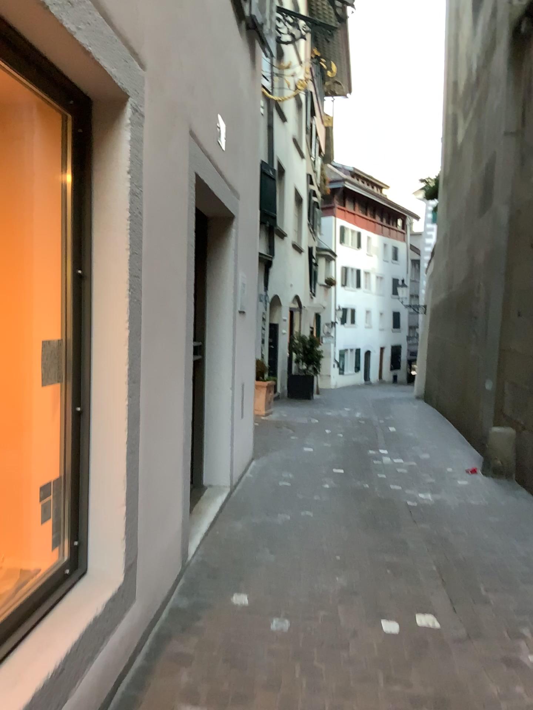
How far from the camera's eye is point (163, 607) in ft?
8.48

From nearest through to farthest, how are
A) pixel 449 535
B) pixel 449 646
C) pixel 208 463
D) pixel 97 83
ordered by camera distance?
pixel 97 83
pixel 449 646
pixel 449 535
pixel 208 463

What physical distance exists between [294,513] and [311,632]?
5.16ft

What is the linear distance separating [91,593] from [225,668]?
626 millimetres

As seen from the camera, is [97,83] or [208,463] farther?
[208,463]

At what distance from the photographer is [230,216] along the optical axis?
175 inches

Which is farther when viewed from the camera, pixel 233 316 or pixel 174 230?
pixel 233 316

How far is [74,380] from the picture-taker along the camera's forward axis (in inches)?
83.3

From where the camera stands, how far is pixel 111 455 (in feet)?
7.11

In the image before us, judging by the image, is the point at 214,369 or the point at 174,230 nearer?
the point at 174,230

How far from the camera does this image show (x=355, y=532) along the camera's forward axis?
3771 millimetres

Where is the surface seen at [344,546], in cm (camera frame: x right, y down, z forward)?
(47, 119, 353)

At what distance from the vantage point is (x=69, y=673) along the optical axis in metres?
1.68

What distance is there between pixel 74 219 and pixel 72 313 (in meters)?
0.33

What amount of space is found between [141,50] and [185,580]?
238cm

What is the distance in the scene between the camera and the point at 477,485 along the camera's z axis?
4.93 m

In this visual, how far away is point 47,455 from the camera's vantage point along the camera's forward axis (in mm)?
2123

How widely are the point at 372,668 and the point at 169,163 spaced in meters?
2.20

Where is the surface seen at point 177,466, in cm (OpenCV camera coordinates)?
(-38, 51, 254)

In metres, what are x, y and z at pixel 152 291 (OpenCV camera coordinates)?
(-0.45, -0.22, 2.36)

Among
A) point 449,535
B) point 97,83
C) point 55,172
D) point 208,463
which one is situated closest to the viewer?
point 97,83

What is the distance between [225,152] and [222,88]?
395 mm

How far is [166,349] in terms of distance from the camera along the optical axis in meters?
2.45
